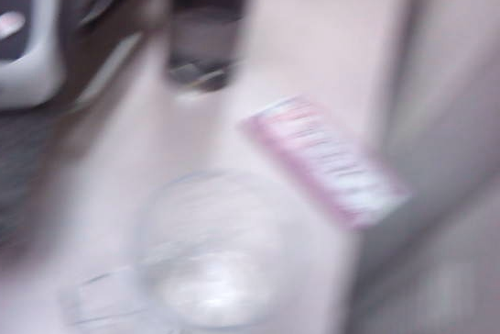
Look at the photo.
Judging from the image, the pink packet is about 5.1 in long.
